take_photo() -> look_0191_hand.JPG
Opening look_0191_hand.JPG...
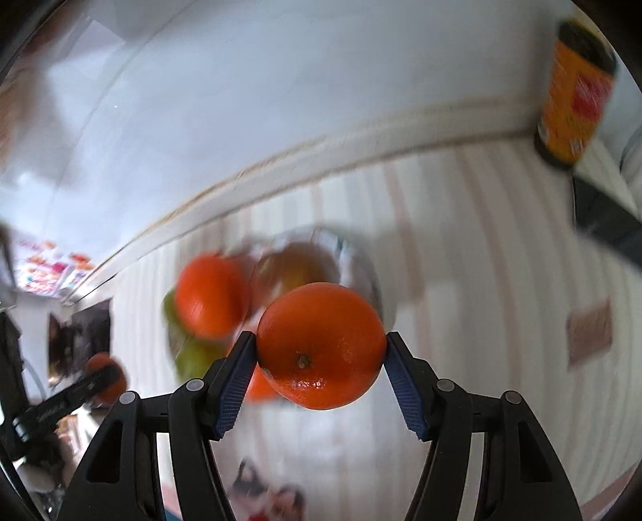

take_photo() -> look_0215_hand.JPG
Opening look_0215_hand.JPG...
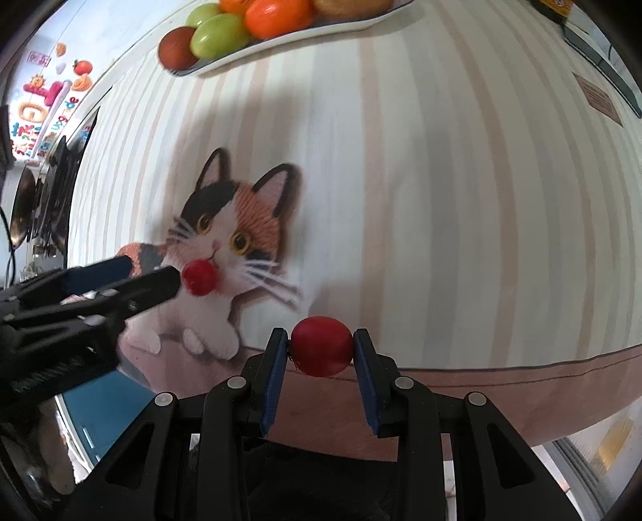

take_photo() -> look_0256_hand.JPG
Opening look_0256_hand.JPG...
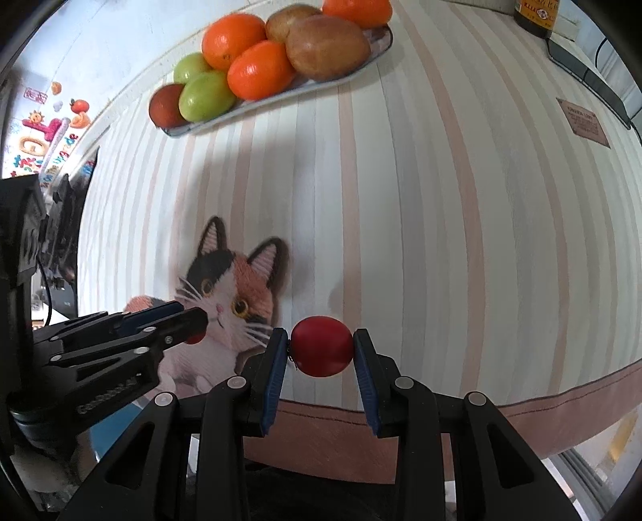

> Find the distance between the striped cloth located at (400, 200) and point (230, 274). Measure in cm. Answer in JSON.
{"estimate_cm": 14}
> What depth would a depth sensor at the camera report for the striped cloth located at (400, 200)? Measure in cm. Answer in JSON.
{"estimate_cm": 16}
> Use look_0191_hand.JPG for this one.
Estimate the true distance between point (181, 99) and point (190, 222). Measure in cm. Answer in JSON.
{"estimate_cm": 21}
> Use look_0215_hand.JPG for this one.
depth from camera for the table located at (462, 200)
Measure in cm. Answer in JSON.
{"estimate_cm": 13}
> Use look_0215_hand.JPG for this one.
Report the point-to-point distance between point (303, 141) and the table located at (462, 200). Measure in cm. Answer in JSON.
{"estimate_cm": 11}
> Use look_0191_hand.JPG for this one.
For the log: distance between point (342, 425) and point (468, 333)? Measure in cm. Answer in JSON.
{"estimate_cm": 14}
